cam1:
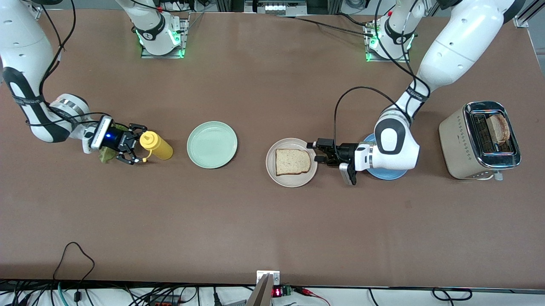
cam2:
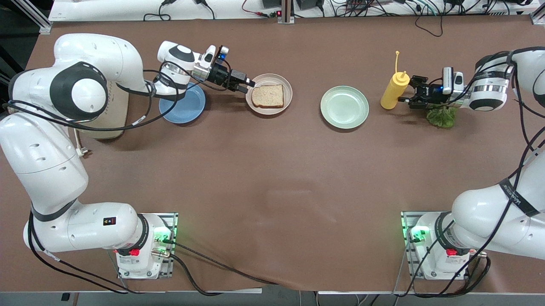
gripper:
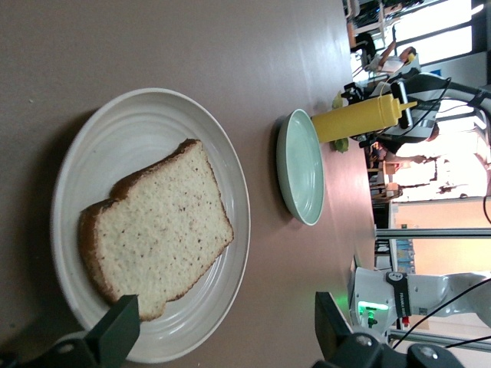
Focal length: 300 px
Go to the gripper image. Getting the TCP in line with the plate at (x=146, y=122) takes 2.6 inches left and 4.2 inches up.
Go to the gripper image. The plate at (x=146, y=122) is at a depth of 8.8 inches.
